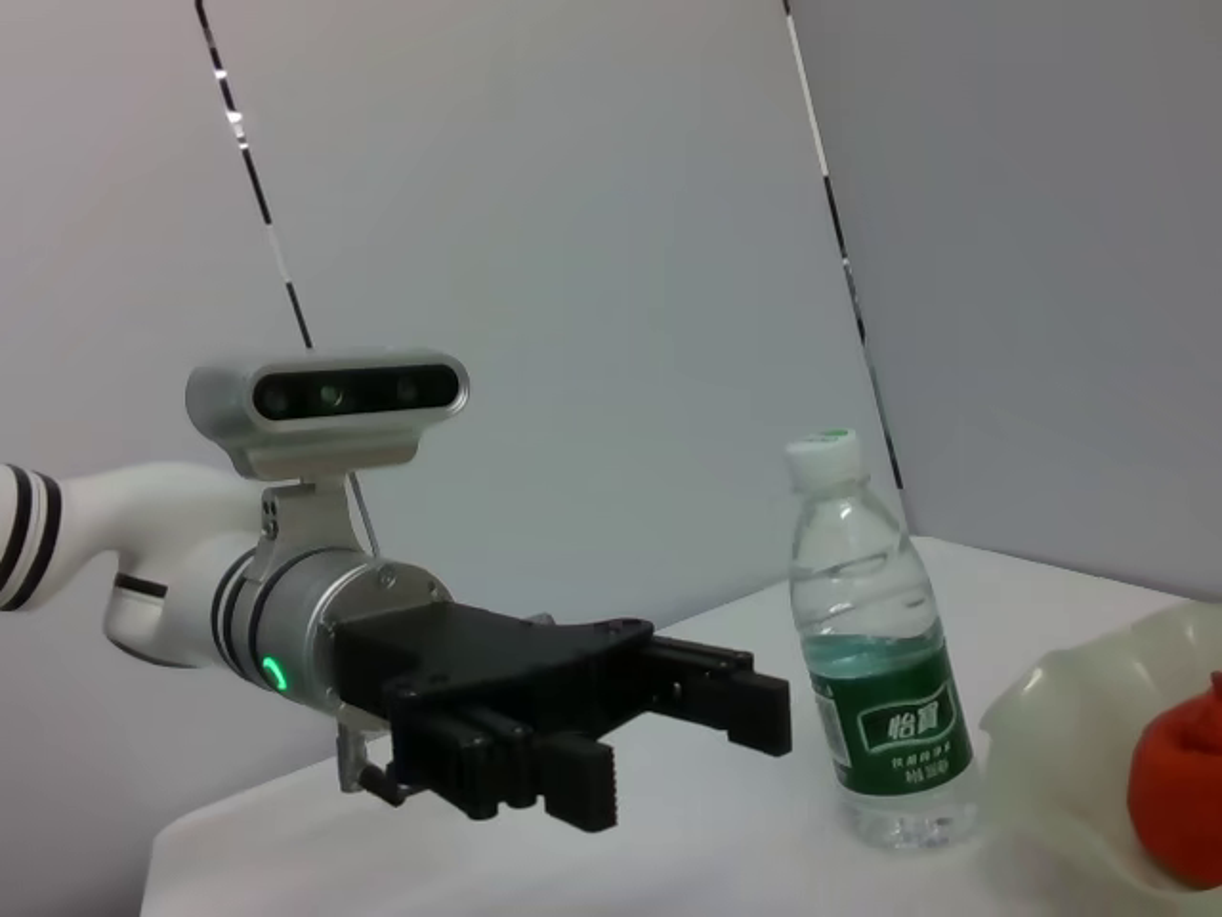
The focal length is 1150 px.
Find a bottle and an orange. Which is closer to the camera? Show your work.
Bottle: at (877, 660), depth ≈ 47.5 cm
Orange: at (1182, 774), depth ≈ 41.0 cm
Depths: 41.0 < 47.5
Answer: orange
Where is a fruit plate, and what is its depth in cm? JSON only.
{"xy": [1089, 747], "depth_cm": 48.3}
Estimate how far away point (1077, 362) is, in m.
0.700
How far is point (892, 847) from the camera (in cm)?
49.9
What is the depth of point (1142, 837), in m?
0.432
